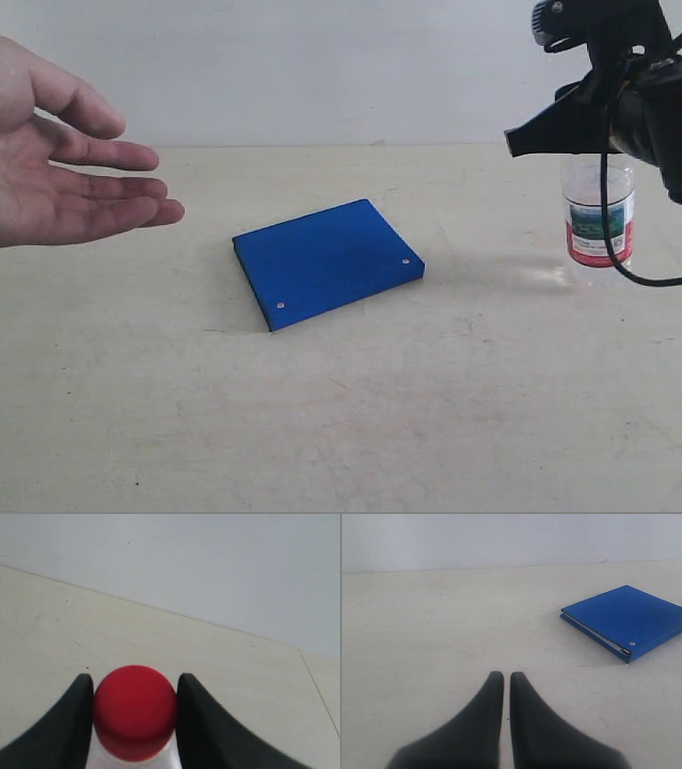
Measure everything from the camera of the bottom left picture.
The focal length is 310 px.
How wide does the red cap at (x=135, y=712) measure?
A. 0.076 m
B. 0.028 m
C. 0.046 m
D. 0.124 m
B.
What's the camera depth reading for the red cap at (x=135, y=712)?
A. 0.059 m
B. 0.019 m
C. 0.033 m
D. 0.104 m
D.
